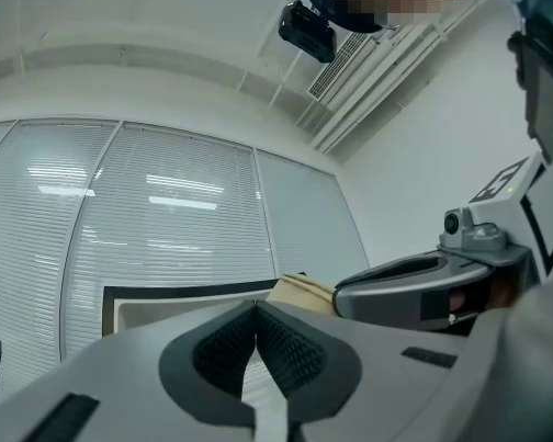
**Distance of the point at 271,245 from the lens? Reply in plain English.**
The point at 271,245 appears at a camera distance of 1.0 metres.

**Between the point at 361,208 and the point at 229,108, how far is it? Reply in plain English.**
The direct distance between the point at 229,108 and the point at 361,208 works out to 1.8 metres.

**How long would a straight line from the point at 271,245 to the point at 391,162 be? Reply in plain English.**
The point at 271,245 and the point at 391,162 are 1.6 metres apart.

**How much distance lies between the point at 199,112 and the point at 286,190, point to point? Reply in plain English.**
The straight-line distance between the point at 199,112 and the point at 286,190 is 1.1 metres.

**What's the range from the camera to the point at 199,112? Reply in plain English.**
The point at 199,112 appears at a camera distance of 1.2 metres.

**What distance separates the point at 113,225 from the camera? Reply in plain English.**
The z-distance from the camera to the point at 113,225 is 0.6 metres.

